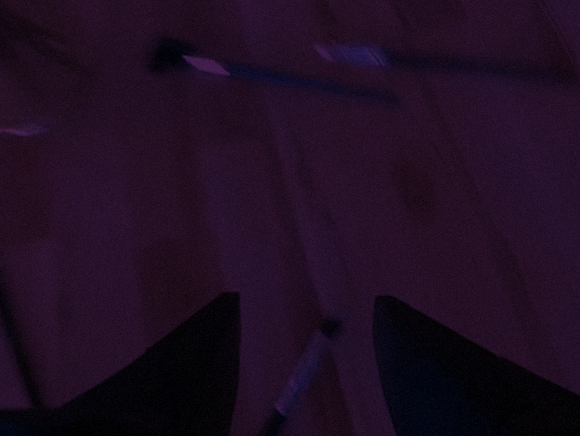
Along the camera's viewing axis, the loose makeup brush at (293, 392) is two hundred fourteen millimetres out.
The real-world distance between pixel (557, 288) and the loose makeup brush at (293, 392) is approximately one hundred thirty-six millimetres.
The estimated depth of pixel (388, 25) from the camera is two hundred ninety-three millimetres.
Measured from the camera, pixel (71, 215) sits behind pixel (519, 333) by thirty-five millimetres.
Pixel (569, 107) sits two hundred sixty-four millimetres from the camera.
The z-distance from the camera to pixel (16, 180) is two hundred sixty-five millimetres.
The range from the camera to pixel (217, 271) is two hundred thirty-nine millimetres.
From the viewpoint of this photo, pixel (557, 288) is two hundred twenty-seven millimetres away.
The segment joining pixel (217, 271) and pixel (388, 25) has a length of one hundred eighty-three millimetres.
